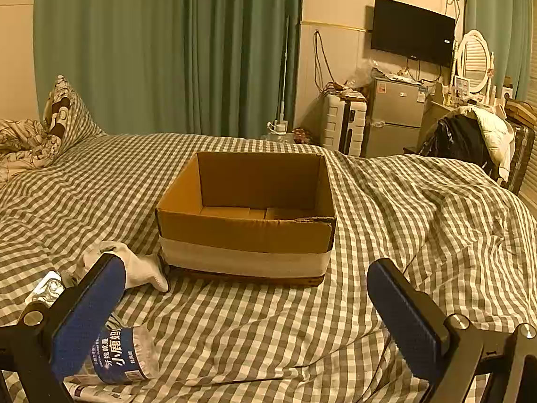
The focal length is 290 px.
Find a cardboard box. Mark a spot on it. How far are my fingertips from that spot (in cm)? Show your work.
Where the fingertips would meet: at (249, 253), depth ≈ 12.9 cm
Cardboard box: at (238, 230), depth ≈ 32.4 cm
Ahead = object depth - fingertip depth = 32.4 - 12.9 = 19.5 cm
Right of the fingertips ≈ -1.1 cm
Down from the fingertips ≈ 2.8 cm
Total distance = √(ahead² + right² + down²) = √(19.5² + (-1.1)² + 2.8²) = 19.7 cm
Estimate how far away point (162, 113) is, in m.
1.982
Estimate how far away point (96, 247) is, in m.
0.330
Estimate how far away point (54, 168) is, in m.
0.607
